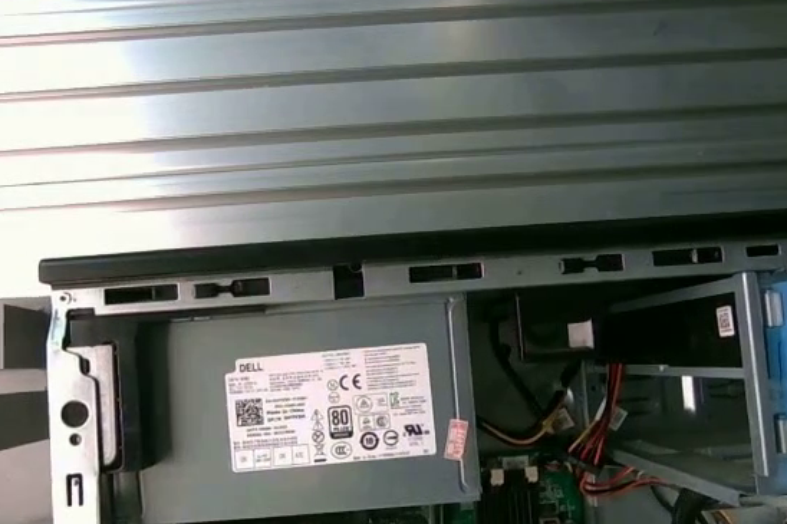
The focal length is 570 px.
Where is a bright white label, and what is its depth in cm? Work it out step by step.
Position in the image: (339, 405)
Edges: (228, 416), (432, 398)
Apparent span = √((432 - 228)² + (416 - 398)²) = 205 px
True span ≈ 7.7 cm
Depth = focal length × true span / apparent span = 570 × 7.7 / 205 = 21.4 cm
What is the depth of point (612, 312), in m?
0.329
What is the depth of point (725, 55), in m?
0.390
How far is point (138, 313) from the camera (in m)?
0.208
